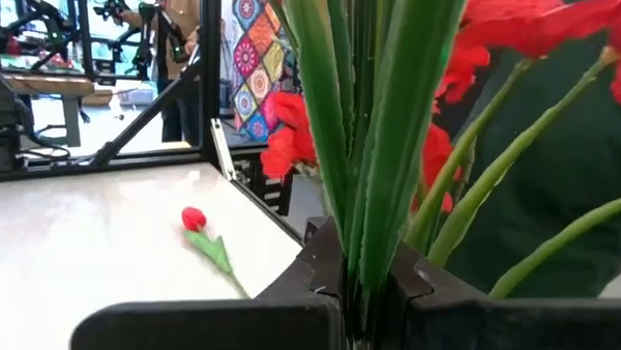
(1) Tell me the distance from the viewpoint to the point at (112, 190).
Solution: 61 centimetres, roughly.
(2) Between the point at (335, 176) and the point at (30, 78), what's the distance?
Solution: That's roughly 208 centimetres.
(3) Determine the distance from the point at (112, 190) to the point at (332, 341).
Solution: Roughly 67 centimetres in a straight line.
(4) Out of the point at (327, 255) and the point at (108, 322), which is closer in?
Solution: That would be the point at (108, 322).
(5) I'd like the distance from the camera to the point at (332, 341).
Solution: Somewhere near 4 centimetres.
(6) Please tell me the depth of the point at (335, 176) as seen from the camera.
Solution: Somewhere near 8 centimetres.
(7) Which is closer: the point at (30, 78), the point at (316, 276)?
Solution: The point at (316, 276) is closer.
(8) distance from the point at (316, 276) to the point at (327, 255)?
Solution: About 1 centimetre apart.
